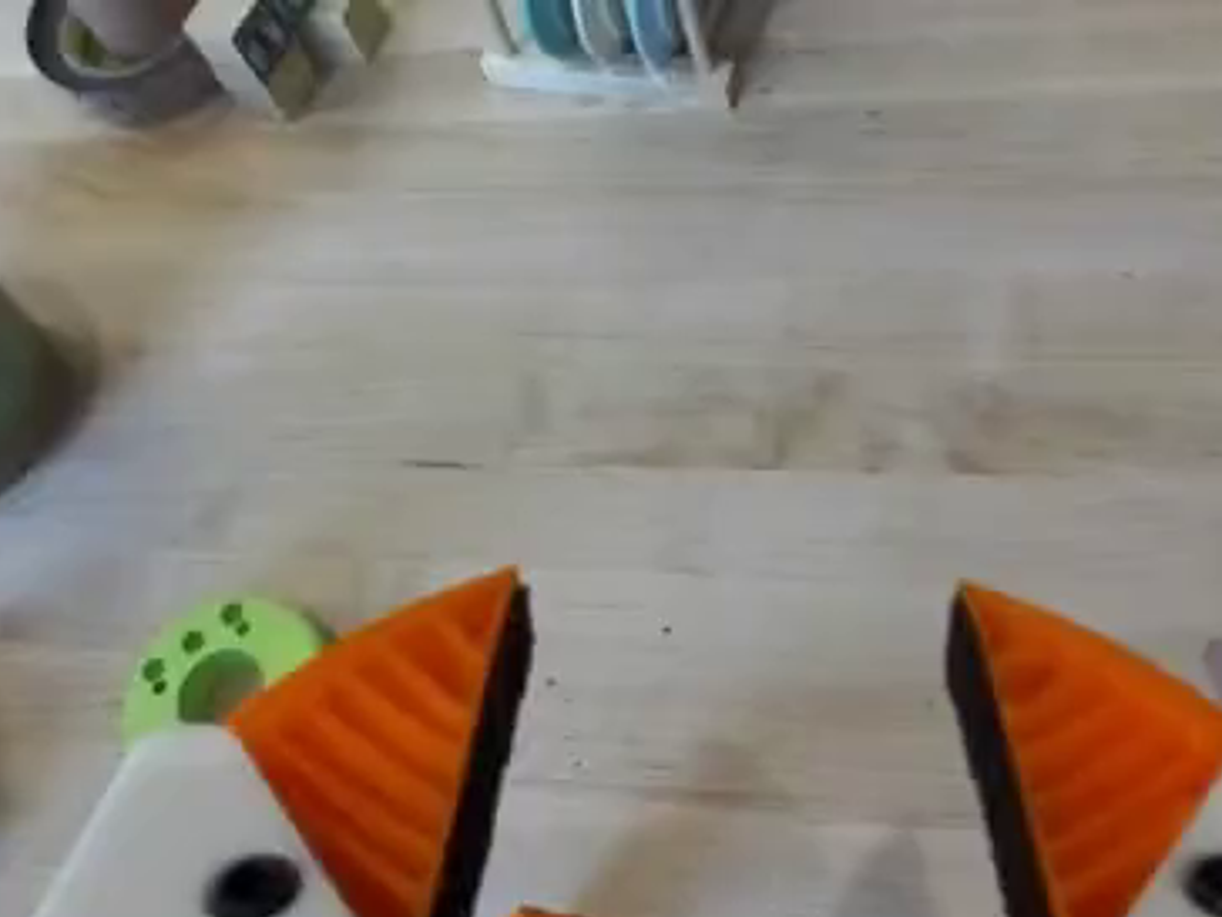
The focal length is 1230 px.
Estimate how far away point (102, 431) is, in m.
0.572
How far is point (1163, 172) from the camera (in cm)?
50.5
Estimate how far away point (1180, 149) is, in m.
0.508
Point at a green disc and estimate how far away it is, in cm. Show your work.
Location: (240, 639)
Endpoints: (122, 723), (287, 609)
Size in pixels = √((287 − 122)² + (723 − 609)²) = 201 px
True size ≈ 8.4 cm
Distance from the camera = focal length × true size / size in pixels = 1230 × 8.4 / 201 = 51.4 cm
